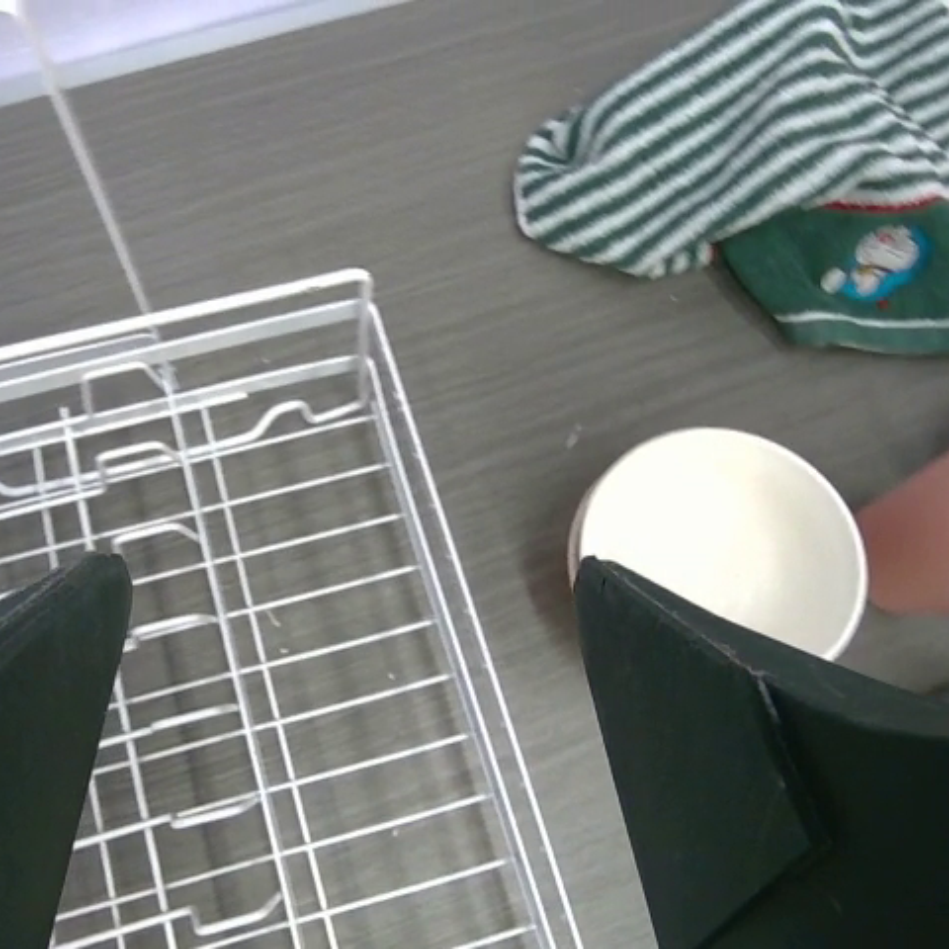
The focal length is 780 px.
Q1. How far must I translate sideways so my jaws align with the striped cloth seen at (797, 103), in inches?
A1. 9.2 inches to the right.

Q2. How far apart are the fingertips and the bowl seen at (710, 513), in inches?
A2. I estimate 11.1 inches.

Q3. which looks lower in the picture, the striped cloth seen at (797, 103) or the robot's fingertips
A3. In the picture, the robot's fingertips appear lower than the striped cloth seen at (797, 103).

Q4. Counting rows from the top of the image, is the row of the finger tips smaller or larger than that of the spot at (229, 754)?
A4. The row number is smaller for the finger tips.

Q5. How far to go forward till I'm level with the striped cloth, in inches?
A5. I'd say 12.9 inches.

